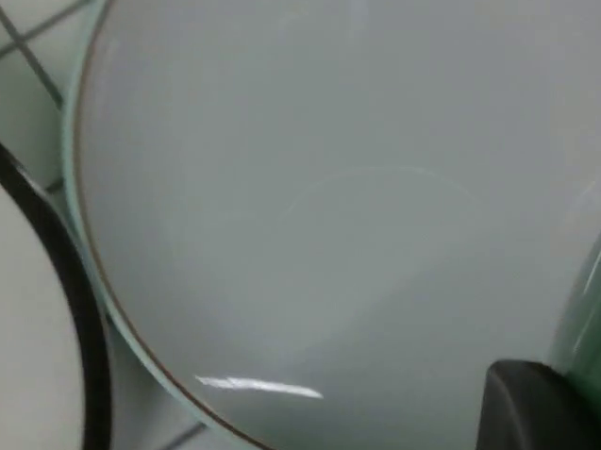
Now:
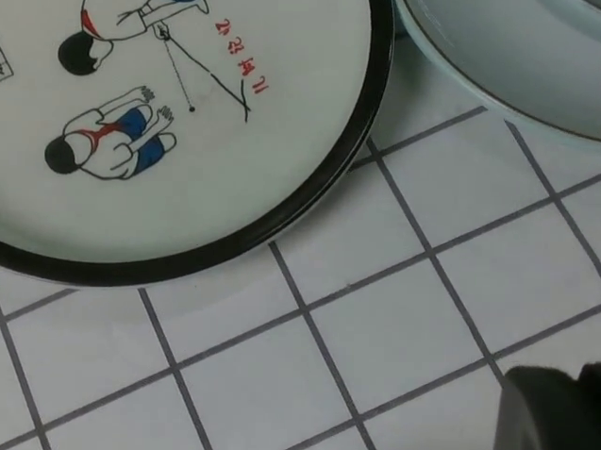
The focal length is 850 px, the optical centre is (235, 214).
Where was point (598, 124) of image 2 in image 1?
[377, 431]
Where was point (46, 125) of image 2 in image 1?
out of view
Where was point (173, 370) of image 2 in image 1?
out of view
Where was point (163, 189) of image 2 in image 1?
out of view
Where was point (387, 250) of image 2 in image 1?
out of view
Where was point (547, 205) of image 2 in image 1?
out of view
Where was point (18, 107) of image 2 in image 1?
out of view
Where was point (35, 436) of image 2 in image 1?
out of view
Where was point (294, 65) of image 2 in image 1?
out of view
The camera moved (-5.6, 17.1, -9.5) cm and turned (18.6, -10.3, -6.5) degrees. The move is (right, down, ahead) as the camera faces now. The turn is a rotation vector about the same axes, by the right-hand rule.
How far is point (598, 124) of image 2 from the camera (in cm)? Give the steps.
In image 1: (377, 431)
Lens distortion: small
With the camera's turn undone = (377, 431) rotated by (-18.6, 10.3, 6.5) degrees = (530, 815)
Shift in y = 815 - 124 = 691 px
Pixels from centre = 815 - 214 = 601 px
Depth = (focal length · move down - pixels from centre · move ahead) / shift = (850 · 17.1 - 601 · (-9.5)) / 691 = (14535 - (-5709.5)) / 691 = 20244.5 / 691 = 29.3 cm
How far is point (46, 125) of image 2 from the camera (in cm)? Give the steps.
In image 1: out of view, so can't triangulate
Estimated depth ≈ 30.8 cm
